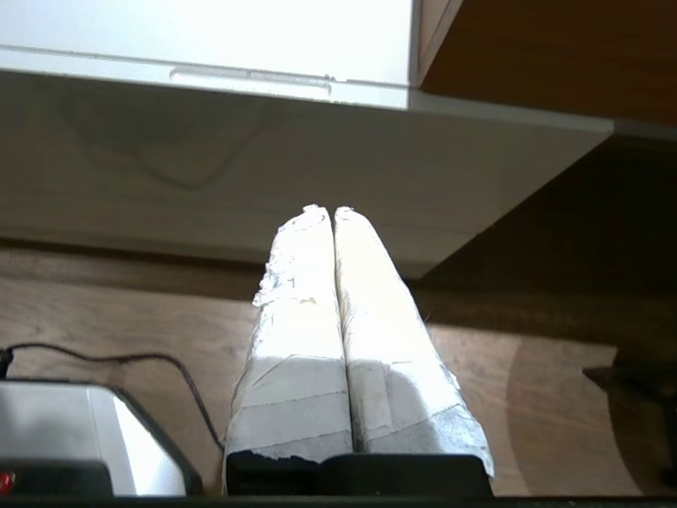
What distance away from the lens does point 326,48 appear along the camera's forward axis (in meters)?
0.366

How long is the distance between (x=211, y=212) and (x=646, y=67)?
45.2 centimetres

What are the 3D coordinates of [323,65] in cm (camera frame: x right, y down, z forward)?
(-1.1, -14.2, 36.3)

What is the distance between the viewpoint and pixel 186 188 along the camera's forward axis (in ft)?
1.732

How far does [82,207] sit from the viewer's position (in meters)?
0.610

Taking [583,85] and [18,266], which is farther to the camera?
[18,266]

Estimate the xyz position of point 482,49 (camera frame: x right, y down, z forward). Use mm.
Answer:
(91, -129, 315)

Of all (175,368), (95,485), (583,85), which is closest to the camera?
(583,85)

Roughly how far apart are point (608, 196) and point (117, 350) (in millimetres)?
1035

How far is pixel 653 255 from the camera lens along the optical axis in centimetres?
105.5

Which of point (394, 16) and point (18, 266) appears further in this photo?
point (18, 266)

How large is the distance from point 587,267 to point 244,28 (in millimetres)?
890

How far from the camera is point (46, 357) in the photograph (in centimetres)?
81.8

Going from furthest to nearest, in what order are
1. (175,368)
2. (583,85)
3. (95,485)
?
(175,368) > (95,485) > (583,85)

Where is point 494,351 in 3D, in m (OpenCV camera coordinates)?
(0.290, 0.183, 0.936)

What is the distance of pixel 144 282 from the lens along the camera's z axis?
0.881m

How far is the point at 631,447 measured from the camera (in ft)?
3.145

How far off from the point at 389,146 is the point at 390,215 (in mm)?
168

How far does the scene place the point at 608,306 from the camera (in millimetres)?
1007

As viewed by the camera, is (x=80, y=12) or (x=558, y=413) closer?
(x=80, y=12)

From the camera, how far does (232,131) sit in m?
0.406

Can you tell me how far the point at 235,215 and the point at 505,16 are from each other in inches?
15.77

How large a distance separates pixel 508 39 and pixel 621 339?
0.875 metres
